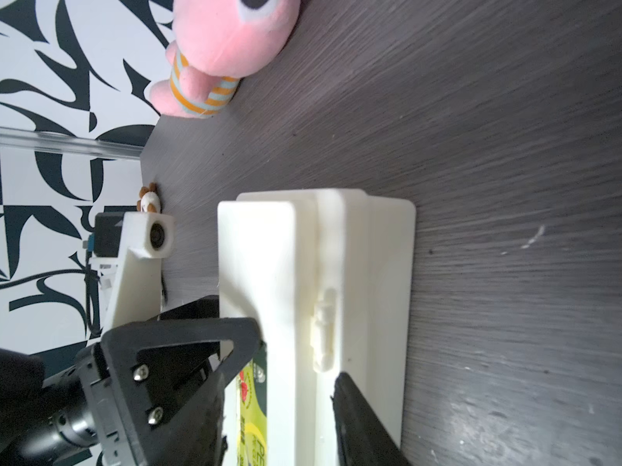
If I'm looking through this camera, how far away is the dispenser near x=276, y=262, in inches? Looks like 4.9 inches.
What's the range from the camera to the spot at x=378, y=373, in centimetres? Somewhere near 15.2 centimetres.
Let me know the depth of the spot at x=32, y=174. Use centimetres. I'd estimate 57.9 centimetres.
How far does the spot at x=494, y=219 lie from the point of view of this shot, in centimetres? It's 13.8 centimetres away.
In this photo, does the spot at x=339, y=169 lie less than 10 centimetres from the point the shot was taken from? No.
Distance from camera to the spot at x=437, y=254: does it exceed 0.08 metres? Yes.
